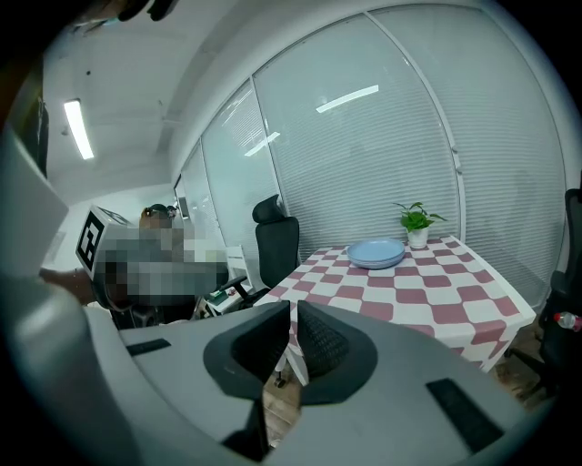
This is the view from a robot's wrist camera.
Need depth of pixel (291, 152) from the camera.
35.2 inches
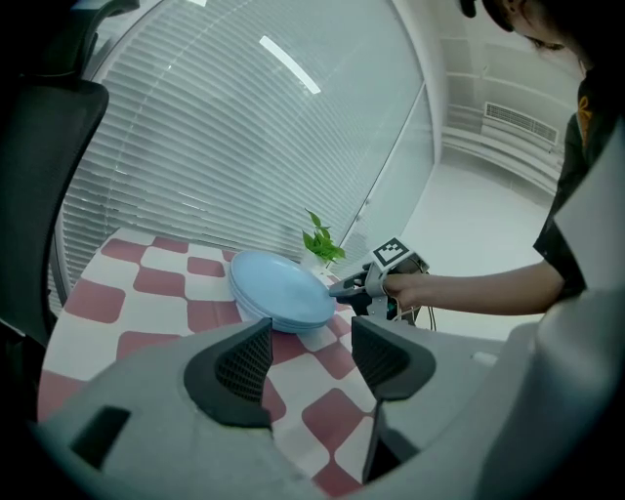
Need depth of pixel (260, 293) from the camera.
11.9 inches
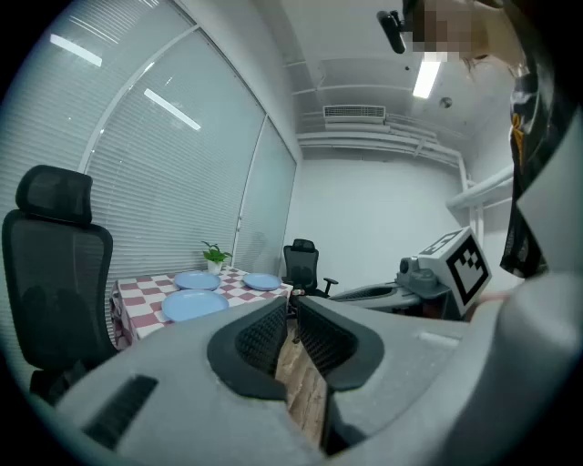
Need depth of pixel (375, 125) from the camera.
61.5 inches
